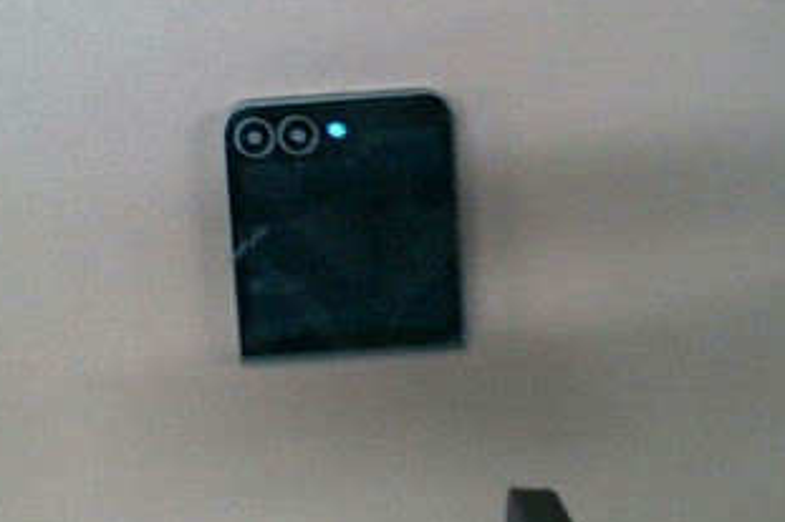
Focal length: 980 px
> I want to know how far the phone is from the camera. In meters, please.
0.308m
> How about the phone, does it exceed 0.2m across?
No
